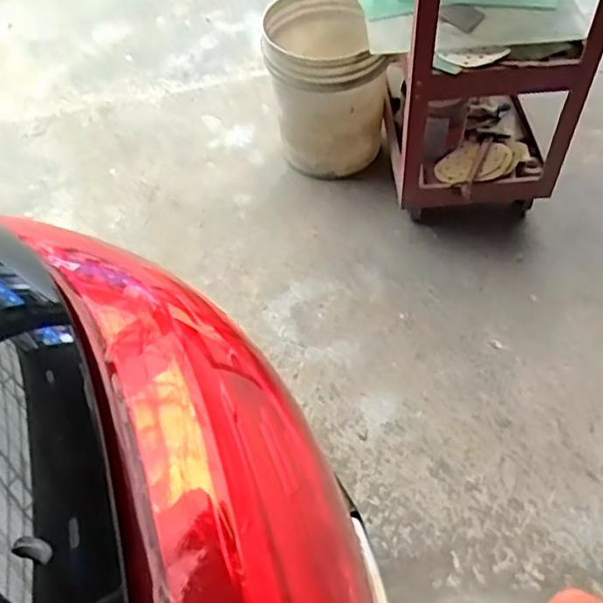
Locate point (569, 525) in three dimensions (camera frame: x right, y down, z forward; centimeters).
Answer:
(45.4, 38.0, 108.5)

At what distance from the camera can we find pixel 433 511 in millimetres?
1120

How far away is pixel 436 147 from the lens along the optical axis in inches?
54.90

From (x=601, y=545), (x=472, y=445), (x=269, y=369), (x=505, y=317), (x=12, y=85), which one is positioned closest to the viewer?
(x=269, y=369)

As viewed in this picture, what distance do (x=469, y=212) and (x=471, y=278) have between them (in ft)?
0.496

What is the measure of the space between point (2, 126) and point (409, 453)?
4.469 feet

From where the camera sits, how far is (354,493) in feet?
3.747

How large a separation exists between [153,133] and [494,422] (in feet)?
3.624

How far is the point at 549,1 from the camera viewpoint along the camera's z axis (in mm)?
1128

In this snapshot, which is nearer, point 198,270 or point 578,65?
point 578,65

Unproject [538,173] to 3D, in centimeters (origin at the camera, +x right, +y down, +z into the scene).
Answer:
(51.3, -27.7, 136.8)

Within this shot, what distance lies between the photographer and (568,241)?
55.48 inches

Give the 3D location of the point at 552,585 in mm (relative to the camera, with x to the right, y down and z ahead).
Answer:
(401, 452, 1024)

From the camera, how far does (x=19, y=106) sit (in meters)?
1.781

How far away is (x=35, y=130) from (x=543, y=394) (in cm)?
139.8

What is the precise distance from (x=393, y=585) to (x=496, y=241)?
763mm

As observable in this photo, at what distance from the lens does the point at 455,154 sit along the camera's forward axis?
55.59 inches

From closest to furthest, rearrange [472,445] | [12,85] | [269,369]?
[269,369] → [472,445] → [12,85]

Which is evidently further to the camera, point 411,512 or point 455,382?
point 455,382

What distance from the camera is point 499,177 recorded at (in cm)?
135.4

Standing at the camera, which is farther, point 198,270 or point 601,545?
point 198,270

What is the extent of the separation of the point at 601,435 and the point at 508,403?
172mm

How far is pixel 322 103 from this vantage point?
1380mm
